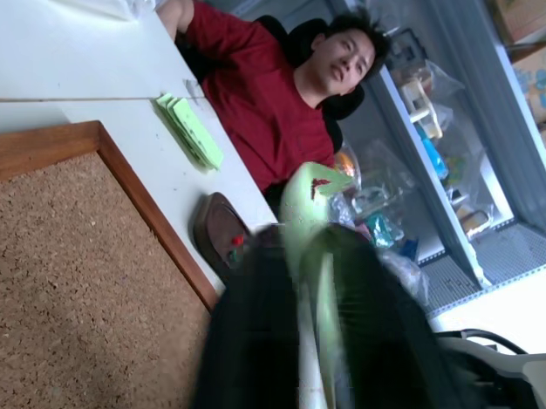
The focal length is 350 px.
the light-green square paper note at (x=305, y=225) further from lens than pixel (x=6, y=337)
No.
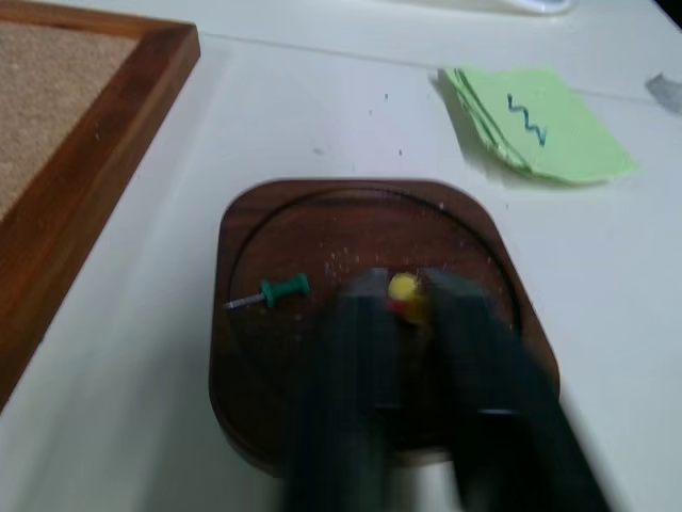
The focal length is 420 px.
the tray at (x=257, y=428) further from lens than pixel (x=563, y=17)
No.
